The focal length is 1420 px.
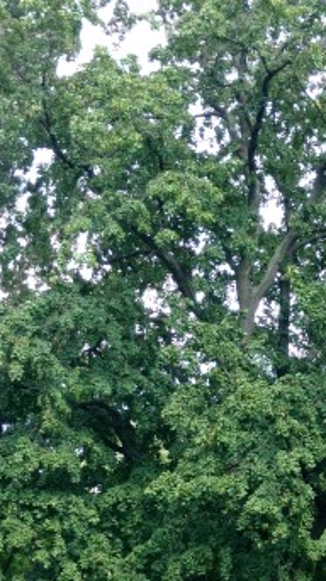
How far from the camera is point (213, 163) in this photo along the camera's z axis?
26877 millimetres

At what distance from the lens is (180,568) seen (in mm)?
24392

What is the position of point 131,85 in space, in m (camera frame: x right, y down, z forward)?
(-0.57, -3.72, 26.28)

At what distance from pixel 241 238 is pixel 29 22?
20.0 ft

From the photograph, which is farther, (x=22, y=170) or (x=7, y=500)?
(x=22, y=170)

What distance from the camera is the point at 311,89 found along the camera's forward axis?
28096mm

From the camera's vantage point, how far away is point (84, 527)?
2511cm

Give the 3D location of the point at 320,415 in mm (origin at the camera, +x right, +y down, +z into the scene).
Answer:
(2780, 2205, 24937)

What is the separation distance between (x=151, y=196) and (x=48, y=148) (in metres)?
4.14

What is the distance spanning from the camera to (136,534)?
25817mm

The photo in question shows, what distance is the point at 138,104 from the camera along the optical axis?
25880mm

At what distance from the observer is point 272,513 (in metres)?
22.9

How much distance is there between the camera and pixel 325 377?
25109 mm

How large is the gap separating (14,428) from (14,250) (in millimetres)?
4119

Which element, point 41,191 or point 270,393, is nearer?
point 270,393

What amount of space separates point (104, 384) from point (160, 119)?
5.03 meters

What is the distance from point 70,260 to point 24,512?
4.83 meters

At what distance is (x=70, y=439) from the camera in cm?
2577

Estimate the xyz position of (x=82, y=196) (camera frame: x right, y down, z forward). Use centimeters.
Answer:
(-159, -185, 2835)

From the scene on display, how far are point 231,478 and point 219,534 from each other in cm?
188

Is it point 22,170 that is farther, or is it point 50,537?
point 22,170
